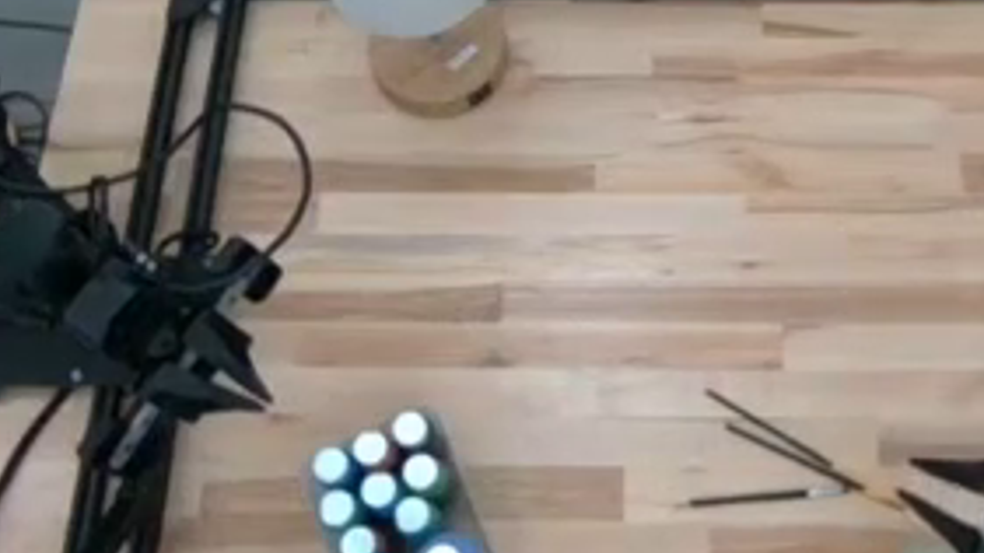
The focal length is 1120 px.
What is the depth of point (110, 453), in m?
0.764
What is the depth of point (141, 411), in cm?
77.5
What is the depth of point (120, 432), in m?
0.769
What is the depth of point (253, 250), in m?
0.814
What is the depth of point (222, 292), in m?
0.809
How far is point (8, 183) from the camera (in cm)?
88.7
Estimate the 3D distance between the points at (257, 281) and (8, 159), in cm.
24.3
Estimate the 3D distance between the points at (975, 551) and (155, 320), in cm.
57.9
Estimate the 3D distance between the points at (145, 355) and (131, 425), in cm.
4.8
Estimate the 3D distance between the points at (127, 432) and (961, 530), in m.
0.570
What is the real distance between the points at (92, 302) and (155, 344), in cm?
6.8
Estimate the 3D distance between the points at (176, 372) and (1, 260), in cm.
13.8
